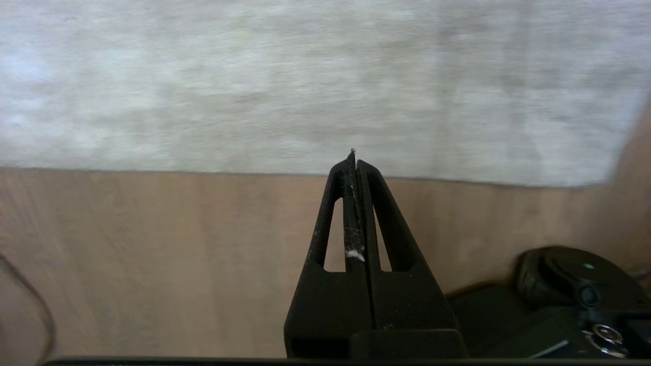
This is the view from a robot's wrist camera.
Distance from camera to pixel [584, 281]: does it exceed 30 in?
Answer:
No
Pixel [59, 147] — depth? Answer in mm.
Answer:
496 mm
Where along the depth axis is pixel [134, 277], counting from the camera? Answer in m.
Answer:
0.600 m
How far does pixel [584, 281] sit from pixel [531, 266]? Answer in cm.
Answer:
8.7 cm
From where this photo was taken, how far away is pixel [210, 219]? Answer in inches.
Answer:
21.2 in
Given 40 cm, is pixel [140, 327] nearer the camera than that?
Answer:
No
